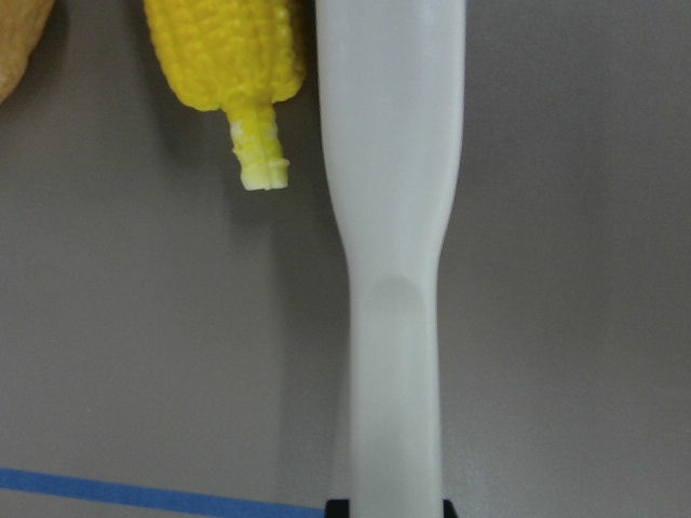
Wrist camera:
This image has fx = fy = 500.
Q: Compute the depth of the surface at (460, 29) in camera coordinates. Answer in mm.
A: 140 mm
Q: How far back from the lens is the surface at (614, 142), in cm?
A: 20 cm
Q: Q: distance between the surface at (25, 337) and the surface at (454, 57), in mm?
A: 207 mm
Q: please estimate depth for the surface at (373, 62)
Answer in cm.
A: 14 cm
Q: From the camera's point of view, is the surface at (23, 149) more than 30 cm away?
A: no
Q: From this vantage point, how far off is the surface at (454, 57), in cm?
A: 14 cm
